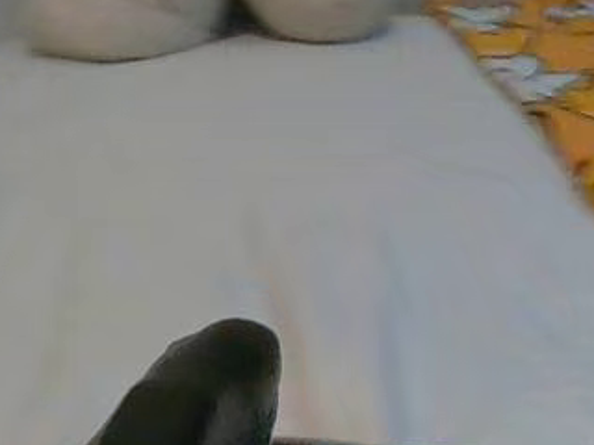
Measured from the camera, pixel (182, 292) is 48.1 cm away.
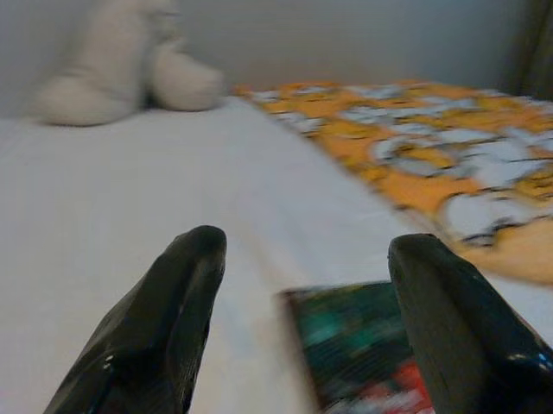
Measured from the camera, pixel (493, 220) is 45.3 cm away.
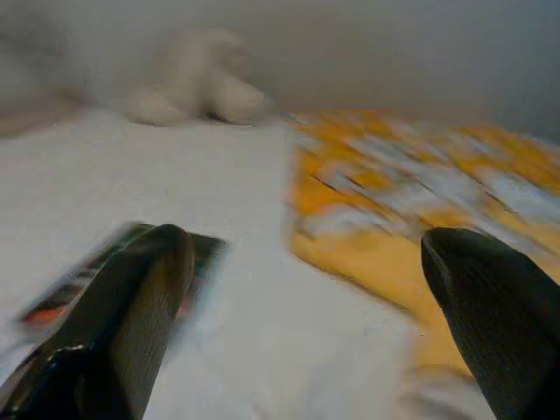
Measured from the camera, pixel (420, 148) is 95.5 cm away.
